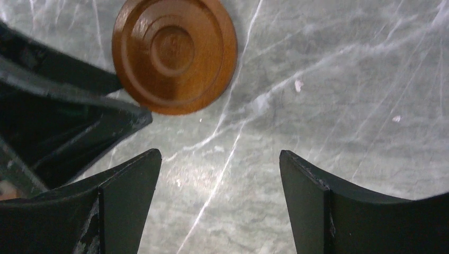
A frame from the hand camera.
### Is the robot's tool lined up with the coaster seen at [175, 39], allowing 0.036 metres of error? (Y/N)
N

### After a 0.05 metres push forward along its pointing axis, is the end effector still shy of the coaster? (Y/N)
Y

